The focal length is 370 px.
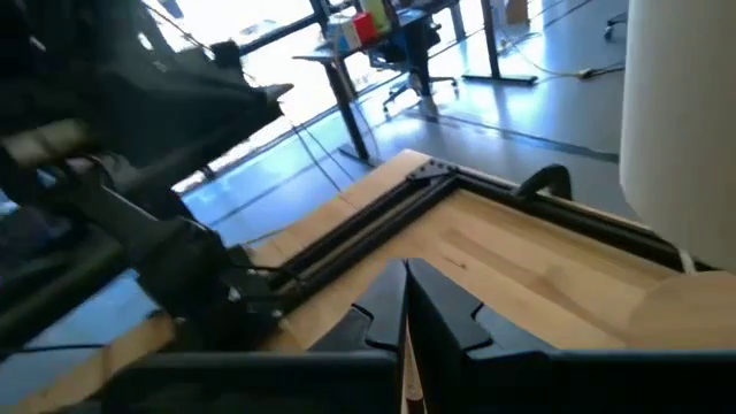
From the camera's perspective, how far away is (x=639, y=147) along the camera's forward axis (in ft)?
0.563

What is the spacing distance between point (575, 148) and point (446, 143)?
0.788 meters

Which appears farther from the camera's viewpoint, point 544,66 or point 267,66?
point 267,66

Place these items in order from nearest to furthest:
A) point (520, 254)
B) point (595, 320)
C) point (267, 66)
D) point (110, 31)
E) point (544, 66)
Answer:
1. point (110, 31)
2. point (595, 320)
3. point (520, 254)
4. point (544, 66)
5. point (267, 66)

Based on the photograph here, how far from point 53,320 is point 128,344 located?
0.172 m

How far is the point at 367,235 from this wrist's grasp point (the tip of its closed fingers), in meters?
0.405

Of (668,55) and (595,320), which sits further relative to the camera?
(595,320)

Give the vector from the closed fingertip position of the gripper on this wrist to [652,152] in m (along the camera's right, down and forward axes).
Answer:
(0.112, -0.043, 0.054)

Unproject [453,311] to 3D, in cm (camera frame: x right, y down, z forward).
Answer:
(1.5, 2.0, 7.0)

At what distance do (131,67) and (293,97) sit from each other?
3.377m

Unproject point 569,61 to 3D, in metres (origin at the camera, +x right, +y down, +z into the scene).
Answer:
(1.468, -1.102, 2.797)

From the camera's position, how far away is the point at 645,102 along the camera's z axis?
0.159 metres

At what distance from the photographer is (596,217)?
1.324ft

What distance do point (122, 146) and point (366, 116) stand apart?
10.444 feet

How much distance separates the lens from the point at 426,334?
0.079 metres

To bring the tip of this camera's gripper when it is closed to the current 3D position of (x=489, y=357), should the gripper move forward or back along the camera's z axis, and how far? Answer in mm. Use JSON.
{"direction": "back", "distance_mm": 58}

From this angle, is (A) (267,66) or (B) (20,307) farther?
(A) (267,66)

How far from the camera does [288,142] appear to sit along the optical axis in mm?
3497

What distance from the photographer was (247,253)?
0.566 metres

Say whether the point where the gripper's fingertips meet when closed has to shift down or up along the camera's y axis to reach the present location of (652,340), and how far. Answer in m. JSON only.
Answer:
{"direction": "down", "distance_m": 0.079}

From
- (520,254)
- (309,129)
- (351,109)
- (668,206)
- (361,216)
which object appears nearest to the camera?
(668,206)

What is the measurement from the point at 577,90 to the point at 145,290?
2729mm

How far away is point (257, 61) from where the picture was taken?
316.5cm

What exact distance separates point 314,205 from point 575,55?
230.2 centimetres

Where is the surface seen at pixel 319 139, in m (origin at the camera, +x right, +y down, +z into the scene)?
(-0.490, -0.585, 3.232)

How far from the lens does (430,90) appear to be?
2.935 m

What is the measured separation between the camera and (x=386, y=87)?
354.4 cm
